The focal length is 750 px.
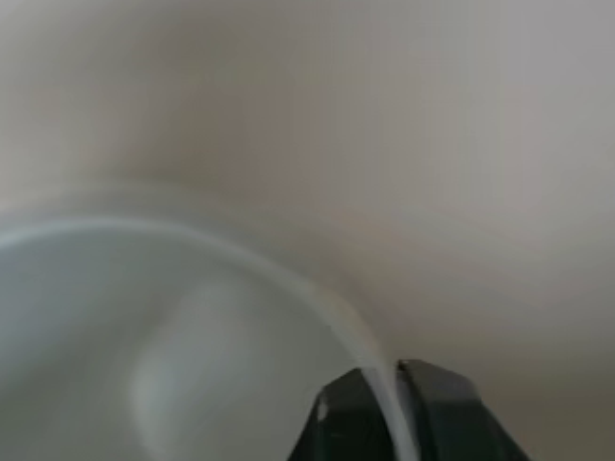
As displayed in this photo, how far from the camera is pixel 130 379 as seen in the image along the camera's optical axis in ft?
0.446

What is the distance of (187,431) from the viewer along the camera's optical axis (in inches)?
5.42

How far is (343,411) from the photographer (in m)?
0.075

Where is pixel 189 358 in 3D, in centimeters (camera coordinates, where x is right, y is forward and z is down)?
(-2.2, 13.7, 2.4)

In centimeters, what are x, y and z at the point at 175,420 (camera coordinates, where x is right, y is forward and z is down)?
(-2.5, 13.8, 3.6)

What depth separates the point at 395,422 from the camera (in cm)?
7.5

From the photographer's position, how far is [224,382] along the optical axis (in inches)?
5.37

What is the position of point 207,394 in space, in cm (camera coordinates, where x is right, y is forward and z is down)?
(-1.9, 13.7, 3.1)

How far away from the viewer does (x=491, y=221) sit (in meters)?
0.153

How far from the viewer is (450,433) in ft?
0.233

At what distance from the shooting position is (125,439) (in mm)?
135

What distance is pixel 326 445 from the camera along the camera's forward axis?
0.230ft
